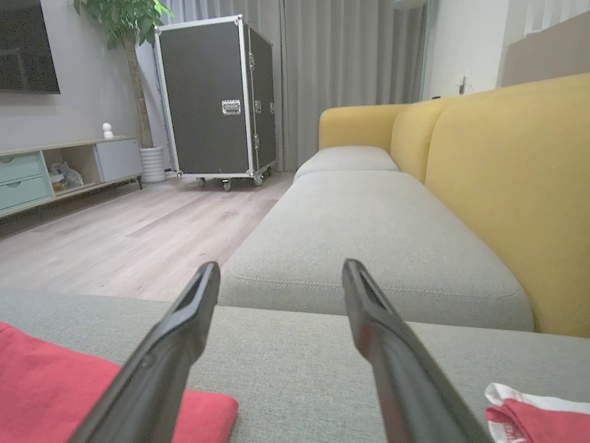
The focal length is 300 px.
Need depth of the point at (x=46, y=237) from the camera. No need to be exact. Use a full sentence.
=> Relative to the camera, the point at (x=46, y=237) sits at a depth of 170cm.
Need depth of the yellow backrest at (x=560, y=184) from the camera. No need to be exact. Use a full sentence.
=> Relative to the camera, the yellow backrest at (x=560, y=184) sits at a depth of 51cm.
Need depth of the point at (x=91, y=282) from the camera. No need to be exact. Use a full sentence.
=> Relative to the camera, the point at (x=91, y=282) sits at a depth of 120cm.
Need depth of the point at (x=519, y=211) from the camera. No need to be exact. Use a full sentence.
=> Relative to the camera, the point at (x=519, y=211) sits at a depth of 62cm.
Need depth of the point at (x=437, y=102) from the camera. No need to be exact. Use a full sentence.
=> Relative to the camera, the point at (x=437, y=102) sits at a depth of 152cm.
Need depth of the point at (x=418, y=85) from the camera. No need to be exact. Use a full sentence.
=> Relative to the camera, the point at (x=418, y=85) sits at a depth of 315cm.
